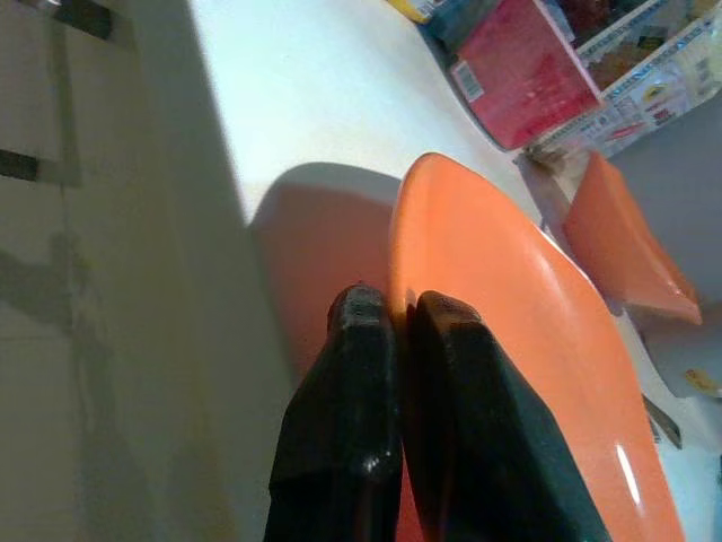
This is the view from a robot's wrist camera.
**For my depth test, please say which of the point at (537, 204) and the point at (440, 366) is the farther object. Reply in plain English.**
Probably the point at (537, 204).

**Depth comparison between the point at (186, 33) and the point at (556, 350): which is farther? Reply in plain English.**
That would be the point at (556, 350).

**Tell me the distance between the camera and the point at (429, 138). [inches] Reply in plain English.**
11 inches, roughly.

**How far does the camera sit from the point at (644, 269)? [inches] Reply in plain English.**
Depth: 15 inches.

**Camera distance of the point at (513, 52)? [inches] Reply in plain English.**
14 inches or so.

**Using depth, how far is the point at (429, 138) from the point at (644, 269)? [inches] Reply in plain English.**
Looks like 9 inches.

